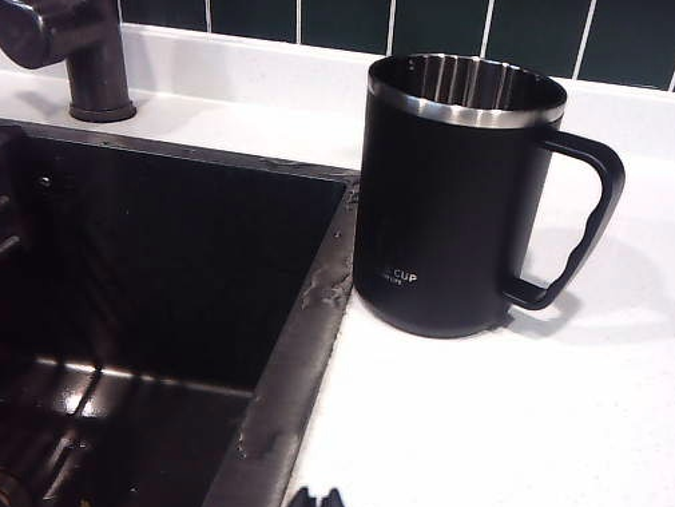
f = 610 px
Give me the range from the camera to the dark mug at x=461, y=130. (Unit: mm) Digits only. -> 229
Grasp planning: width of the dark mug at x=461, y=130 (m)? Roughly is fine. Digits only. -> 0.11
